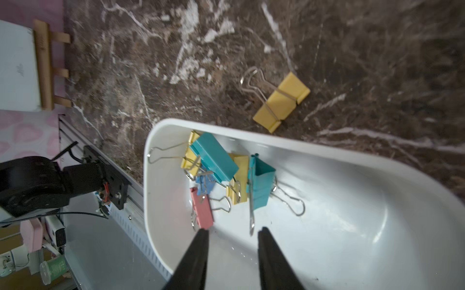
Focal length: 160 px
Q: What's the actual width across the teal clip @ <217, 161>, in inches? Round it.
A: ~1 inch
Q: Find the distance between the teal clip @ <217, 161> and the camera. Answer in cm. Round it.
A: ~16 centimeters
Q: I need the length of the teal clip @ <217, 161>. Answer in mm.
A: ~50 millimeters
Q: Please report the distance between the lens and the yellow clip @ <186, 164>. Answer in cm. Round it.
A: ~21 centimeters
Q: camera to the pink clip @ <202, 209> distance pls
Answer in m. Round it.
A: ~0.22 meters
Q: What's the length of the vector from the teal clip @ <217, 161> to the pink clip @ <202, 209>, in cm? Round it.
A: ~9 centimeters
